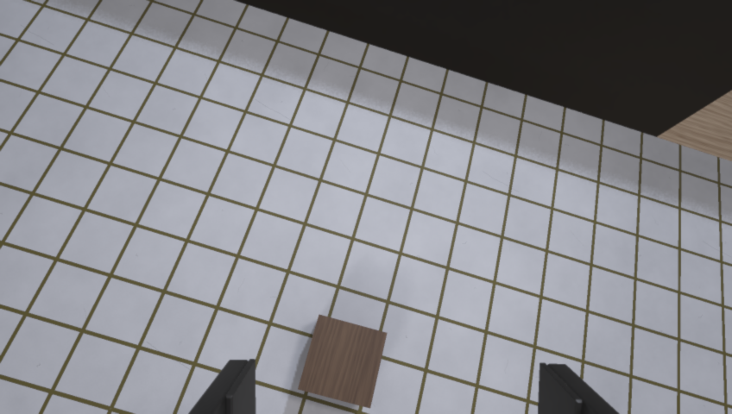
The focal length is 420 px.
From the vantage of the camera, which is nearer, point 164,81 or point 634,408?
point 634,408

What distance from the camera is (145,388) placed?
13.95 inches

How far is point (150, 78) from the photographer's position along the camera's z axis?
45.0cm

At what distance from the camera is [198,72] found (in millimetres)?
460

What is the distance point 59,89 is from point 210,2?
0.187 m

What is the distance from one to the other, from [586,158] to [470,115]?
0.145 meters

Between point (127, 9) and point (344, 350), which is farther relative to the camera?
point (127, 9)

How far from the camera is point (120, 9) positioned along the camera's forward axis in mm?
473

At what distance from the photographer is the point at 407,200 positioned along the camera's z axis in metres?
0.442

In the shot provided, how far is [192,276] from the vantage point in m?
0.389

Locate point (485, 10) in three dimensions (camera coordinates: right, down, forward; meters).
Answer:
(0.172, -0.283, 0.608)

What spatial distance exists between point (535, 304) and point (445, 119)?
22.1 cm

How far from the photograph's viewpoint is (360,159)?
1.480 ft

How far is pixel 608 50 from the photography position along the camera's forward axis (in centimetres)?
61.2

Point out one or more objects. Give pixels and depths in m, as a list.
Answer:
- cube (343,361): 0.328 m

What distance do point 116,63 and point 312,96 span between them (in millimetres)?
209

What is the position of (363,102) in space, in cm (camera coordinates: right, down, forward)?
(-0.2, -11.8, 47.5)
